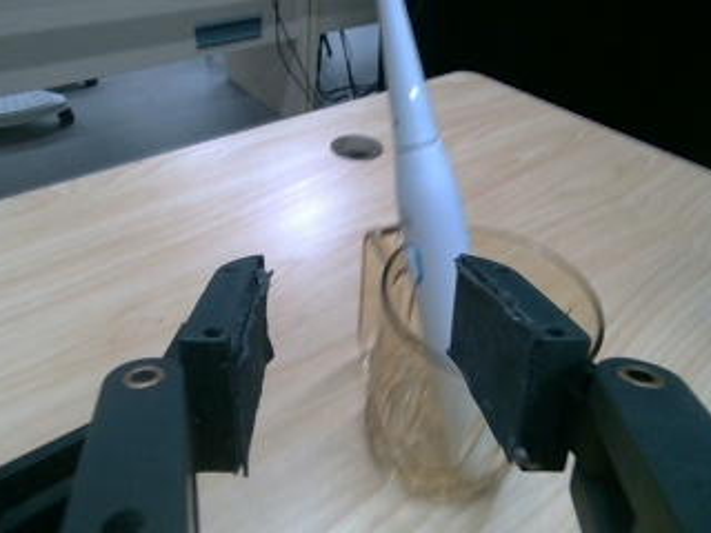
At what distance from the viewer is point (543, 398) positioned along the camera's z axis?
0.250 ft

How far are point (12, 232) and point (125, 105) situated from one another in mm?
1608

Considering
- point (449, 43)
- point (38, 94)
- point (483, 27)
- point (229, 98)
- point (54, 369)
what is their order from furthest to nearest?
point (229, 98) > point (38, 94) > point (449, 43) > point (483, 27) > point (54, 369)

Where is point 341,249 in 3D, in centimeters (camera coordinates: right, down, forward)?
(-1.1, -1.2, 34.4)

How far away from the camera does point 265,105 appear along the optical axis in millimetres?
1782

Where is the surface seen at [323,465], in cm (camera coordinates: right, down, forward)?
(-1.6, 9.4, 22.7)

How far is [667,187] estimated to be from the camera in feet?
1.458

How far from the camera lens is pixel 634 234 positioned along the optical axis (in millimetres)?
388

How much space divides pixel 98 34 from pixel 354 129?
3.314ft

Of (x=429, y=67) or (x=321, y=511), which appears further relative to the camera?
(x=429, y=67)

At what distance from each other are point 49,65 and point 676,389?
1393 millimetres

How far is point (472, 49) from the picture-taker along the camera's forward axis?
1.352 meters

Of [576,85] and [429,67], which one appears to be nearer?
[576,85]

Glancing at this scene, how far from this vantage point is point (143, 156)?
1.468 meters

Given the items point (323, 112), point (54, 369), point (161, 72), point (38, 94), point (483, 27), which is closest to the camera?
point (54, 369)

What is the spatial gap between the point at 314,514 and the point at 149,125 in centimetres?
167.1

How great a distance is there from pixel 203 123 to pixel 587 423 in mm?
1755

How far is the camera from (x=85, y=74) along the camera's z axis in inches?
45.90

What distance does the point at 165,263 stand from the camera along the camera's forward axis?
0.317 meters

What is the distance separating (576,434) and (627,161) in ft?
1.556

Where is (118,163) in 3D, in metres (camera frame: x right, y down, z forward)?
(-0.733, -0.321, 1.429)

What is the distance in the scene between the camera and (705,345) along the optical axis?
12.14 inches

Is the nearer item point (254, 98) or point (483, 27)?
point (483, 27)
